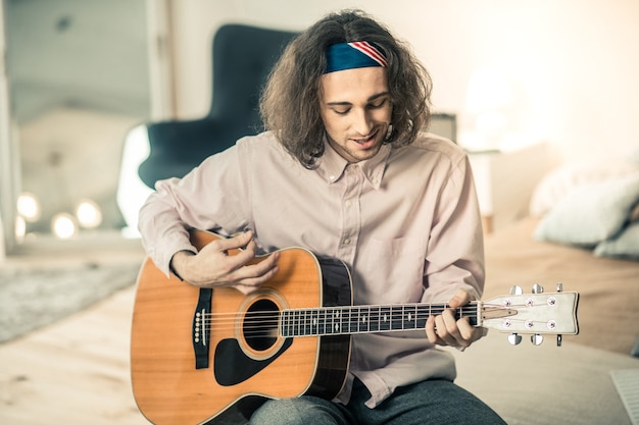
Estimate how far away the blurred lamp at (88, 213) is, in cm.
441.4
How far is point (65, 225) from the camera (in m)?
4.391
